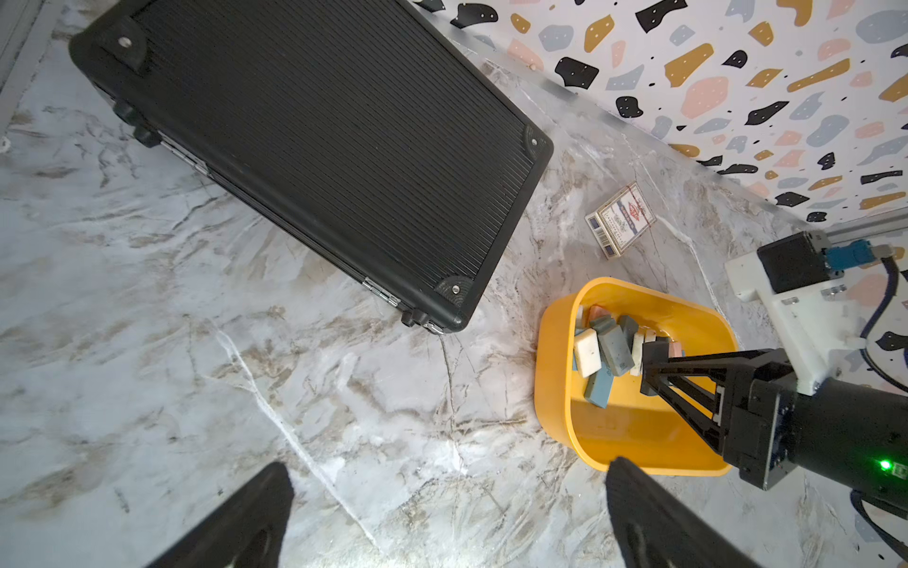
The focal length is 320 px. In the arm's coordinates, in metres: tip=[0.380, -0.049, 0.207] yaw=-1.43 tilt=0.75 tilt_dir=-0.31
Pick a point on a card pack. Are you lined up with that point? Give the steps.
Card pack: pixel (620, 219)
Spot straight below the gripper: (363, 401)
Error right in the picture ~ 0.292 m
Error up in the picture ~ 0.188 m
Picture right, in the arm's axes = (cos(yaw), sin(yaw)) = (cos(-1.43), sin(-1.43)) = (0.140, -0.990)
Picture up, in the arm's axes = (-sin(yaw), cos(yaw)) = (0.990, 0.140)
Move = error right * picture right + error up * picture up = 0.292 * (0.140, -0.990) + 0.188 * (0.990, 0.140) = (0.227, -0.263) m
Target = tip + move = (0.380, -0.049) + (0.227, -0.263) = (0.607, -0.312) m
Length of the move = sqrt(0.227**2 + (-0.263)**2) = 0.347 m
Lined up (within 0.02 m)? 0.347 >= 0.02, so no
